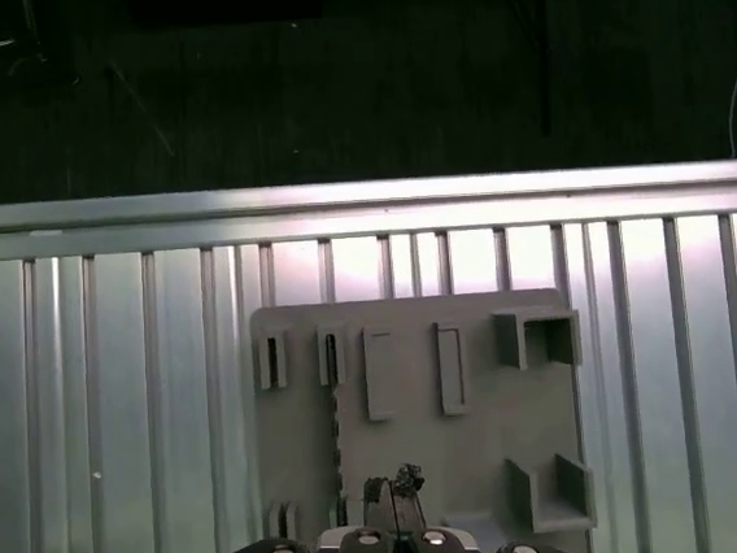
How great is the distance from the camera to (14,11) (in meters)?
1.064

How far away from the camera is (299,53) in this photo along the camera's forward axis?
3.818 feet

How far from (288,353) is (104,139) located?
3.368 ft

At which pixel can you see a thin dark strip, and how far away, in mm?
[335,432], 325 mm

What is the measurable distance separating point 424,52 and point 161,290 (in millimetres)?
1028

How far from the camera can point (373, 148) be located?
3.792 feet

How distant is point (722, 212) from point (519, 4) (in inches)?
37.56

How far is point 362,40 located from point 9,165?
0.846 m

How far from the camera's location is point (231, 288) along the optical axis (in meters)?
0.341

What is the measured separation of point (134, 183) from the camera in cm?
112.4

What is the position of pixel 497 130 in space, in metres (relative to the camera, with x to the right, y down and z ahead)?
(0.294, -0.333, 1.176)

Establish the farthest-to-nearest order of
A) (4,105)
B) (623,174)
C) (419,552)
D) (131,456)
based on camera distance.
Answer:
(4,105) → (623,174) → (131,456) → (419,552)

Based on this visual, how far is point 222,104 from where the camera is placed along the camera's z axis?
1146 mm

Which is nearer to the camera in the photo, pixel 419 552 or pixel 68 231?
pixel 419 552

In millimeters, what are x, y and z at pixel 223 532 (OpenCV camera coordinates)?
(-95, 167, 330)

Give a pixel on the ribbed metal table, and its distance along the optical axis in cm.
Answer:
[107, 373], 33.2 cm

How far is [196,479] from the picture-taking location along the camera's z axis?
0.331 metres

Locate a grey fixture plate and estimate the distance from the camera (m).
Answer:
(483, 400), 0.337 m

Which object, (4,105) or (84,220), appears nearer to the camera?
(84,220)

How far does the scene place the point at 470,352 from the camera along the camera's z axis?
1.110 ft
